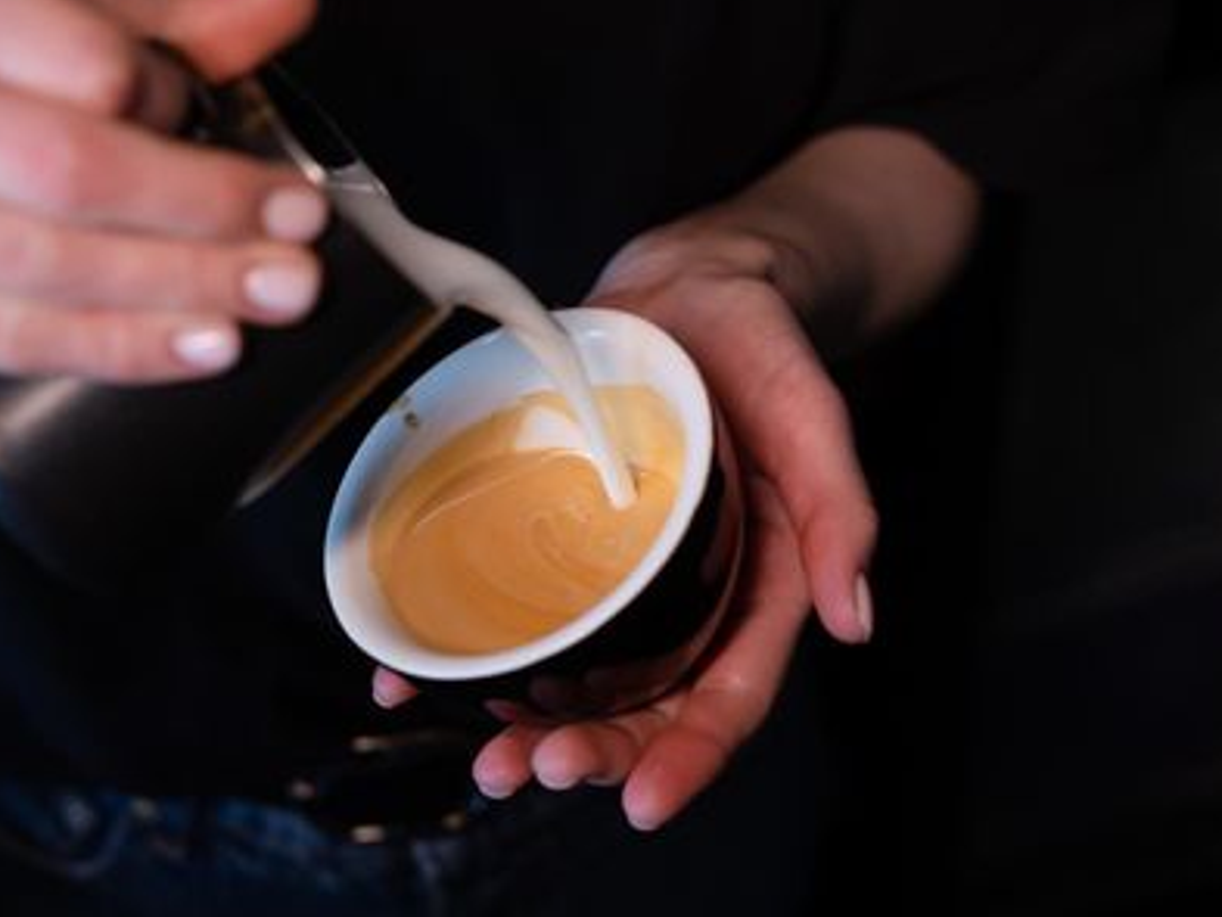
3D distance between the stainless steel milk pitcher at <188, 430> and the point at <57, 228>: 5.0 cm
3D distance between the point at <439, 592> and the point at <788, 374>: 9.2 cm
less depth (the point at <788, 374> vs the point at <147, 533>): the point at <147, 533>
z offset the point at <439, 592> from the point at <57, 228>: 13.5 cm
